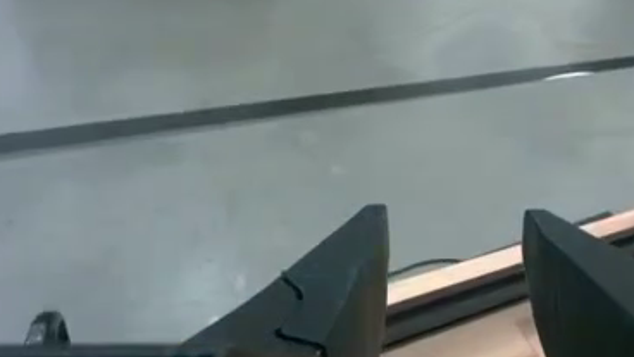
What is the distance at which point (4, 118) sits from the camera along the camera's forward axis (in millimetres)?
1552

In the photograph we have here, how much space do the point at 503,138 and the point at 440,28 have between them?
0.595 m

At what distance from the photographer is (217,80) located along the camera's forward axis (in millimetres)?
1740

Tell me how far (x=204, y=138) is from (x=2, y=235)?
50.9cm

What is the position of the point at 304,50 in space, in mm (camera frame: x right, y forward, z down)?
(-39, 1896, -433)

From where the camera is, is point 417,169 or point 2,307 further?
point 417,169

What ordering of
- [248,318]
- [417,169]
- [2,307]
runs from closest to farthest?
[248,318] → [2,307] → [417,169]

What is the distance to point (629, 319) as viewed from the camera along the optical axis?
6.2cm

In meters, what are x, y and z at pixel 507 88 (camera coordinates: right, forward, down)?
(0.685, 1.916, -0.321)

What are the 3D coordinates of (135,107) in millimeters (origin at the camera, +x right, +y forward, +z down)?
(-492, 1623, -199)

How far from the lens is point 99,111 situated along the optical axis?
1.604 metres

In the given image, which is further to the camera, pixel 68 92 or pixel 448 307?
pixel 68 92

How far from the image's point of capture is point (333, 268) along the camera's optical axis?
0.264ft

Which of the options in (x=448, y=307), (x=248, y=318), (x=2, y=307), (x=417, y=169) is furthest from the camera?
(x=417, y=169)

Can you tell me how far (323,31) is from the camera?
6.499 feet

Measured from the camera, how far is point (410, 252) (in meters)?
1.414

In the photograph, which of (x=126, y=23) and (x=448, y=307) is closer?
(x=448, y=307)

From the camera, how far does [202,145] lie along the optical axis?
1.587 meters

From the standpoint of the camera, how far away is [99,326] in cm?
122.5

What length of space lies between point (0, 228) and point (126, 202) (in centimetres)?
25.4

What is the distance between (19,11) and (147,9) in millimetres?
366

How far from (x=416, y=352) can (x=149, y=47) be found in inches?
65.77

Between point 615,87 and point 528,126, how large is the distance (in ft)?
1.750
